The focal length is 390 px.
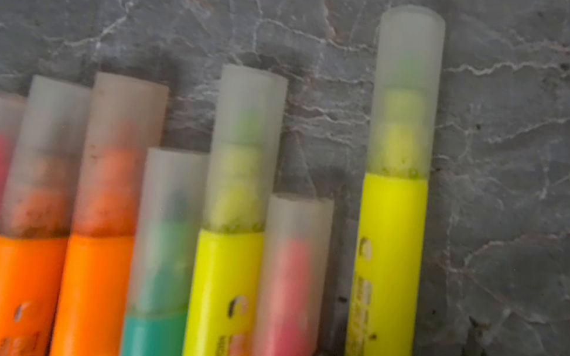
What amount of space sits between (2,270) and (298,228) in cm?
6.9

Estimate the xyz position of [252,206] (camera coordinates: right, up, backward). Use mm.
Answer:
(-6, -6, -98)

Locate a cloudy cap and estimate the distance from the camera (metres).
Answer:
[243, 123], 0.096 metres

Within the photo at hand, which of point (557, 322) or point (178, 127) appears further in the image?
point (178, 127)

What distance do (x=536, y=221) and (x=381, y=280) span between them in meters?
0.040

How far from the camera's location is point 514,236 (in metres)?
0.087

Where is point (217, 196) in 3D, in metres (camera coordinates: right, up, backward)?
(-0.014, -0.004, -0.098)

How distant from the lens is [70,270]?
0.109m

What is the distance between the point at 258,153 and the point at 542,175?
6.8 centimetres

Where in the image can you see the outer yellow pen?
(386, 293)

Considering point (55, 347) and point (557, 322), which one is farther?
point (55, 347)

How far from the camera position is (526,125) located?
0.085 meters

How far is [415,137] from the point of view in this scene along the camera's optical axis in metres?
0.084

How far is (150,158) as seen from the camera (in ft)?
0.341

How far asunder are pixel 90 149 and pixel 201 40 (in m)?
0.035

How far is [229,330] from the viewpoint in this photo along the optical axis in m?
0.099

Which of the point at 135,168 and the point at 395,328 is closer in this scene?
the point at 395,328

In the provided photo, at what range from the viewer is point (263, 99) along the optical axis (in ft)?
0.312

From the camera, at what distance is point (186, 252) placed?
10.4 centimetres
